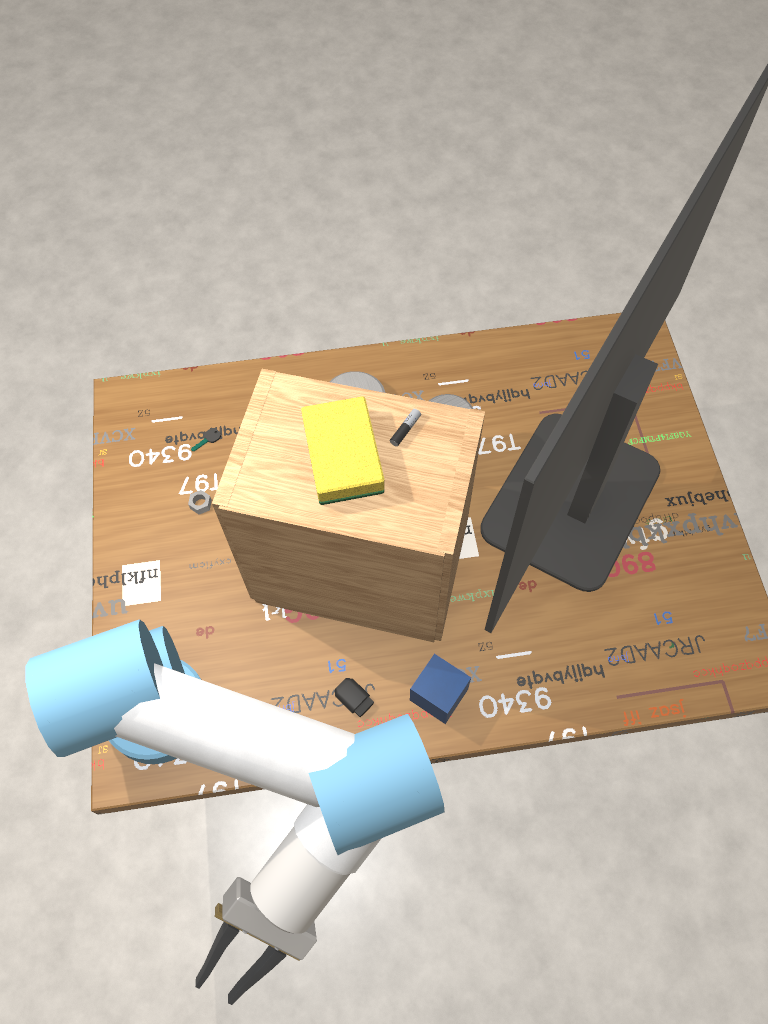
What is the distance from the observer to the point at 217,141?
7.591 feet

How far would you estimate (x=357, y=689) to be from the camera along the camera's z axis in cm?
101.2

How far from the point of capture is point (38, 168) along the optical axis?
2277 millimetres

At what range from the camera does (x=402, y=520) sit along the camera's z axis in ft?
2.765

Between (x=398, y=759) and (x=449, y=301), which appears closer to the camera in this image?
(x=398, y=759)

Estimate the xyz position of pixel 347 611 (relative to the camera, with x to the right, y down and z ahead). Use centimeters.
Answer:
(-4.3, 11.6, 102.6)

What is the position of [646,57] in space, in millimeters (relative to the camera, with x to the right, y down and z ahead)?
(732, -1267, 2443)

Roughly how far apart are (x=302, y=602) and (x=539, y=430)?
39.7 cm

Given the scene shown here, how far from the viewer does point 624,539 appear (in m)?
1.097

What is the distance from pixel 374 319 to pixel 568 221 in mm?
565

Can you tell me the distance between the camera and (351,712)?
1006 mm

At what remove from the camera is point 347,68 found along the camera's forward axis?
2439 millimetres

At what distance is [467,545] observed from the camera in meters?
1.107

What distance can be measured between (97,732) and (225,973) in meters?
0.895

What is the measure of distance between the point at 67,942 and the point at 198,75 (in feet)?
7.094

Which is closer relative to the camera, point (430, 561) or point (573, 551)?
point (430, 561)

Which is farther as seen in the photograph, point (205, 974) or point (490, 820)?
point (490, 820)
